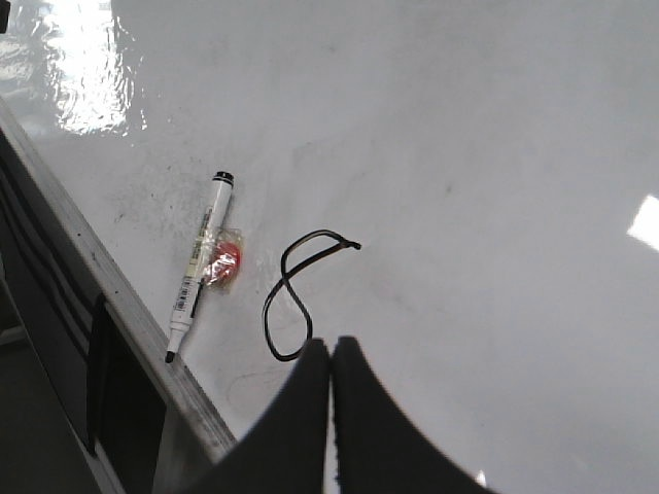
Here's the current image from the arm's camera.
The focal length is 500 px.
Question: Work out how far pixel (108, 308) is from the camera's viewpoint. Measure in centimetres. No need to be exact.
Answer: About 40 cm.

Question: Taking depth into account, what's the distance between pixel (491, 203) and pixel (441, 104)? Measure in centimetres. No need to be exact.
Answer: About 8 cm.

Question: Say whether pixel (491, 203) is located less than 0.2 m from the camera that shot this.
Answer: Nope.

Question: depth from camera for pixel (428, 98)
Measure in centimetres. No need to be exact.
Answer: About 36 cm.

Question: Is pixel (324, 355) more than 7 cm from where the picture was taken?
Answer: Yep.

